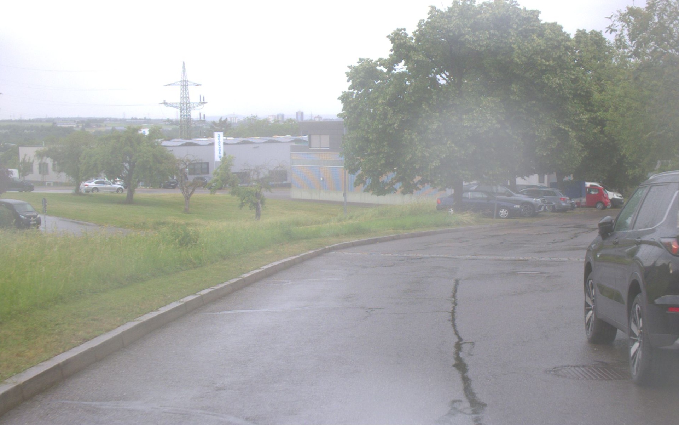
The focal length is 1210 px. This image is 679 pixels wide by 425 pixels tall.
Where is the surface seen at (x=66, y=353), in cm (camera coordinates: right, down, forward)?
(-231, 123, 1033)

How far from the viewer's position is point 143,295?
50.6 ft

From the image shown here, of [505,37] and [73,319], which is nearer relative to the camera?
[73,319]

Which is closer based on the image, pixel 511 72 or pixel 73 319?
pixel 73 319

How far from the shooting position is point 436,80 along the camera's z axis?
4827cm

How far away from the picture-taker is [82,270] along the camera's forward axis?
16.0 meters

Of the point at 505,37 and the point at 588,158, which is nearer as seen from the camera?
the point at 505,37

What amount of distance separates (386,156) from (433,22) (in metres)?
5.68

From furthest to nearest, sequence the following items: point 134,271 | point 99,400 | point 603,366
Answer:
point 134,271, point 603,366, point 99,400

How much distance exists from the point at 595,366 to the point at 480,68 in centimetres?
4146

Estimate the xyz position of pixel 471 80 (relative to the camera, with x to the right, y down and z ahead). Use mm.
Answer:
(5553, -5243, 50051)

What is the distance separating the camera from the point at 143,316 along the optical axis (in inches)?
517

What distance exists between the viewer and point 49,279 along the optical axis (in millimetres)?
14249

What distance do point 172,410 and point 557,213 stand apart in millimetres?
56696

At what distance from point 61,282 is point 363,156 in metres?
34.8

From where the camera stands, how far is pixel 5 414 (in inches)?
315

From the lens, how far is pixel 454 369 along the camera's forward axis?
10699mm

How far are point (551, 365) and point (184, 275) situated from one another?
9.05 meters

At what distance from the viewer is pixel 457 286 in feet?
62.9

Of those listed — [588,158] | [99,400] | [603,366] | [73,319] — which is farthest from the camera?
[588,158]

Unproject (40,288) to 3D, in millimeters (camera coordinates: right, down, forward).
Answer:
(-3383, 903, 13791)

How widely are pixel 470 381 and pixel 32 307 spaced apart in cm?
513

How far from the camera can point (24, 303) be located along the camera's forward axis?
1287 centimetres
